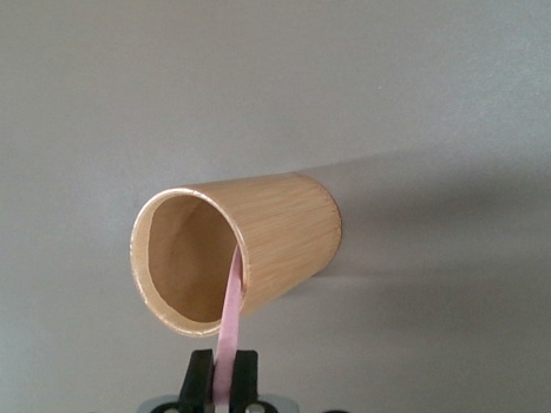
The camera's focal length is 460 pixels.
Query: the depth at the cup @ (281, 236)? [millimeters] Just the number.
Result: 254
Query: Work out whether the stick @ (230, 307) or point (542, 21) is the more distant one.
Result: point (542, 21)
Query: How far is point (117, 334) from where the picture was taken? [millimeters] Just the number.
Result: 458
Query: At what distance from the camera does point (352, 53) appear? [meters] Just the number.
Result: 0.310
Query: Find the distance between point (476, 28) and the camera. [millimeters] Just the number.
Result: 274
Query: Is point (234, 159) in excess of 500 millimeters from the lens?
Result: no
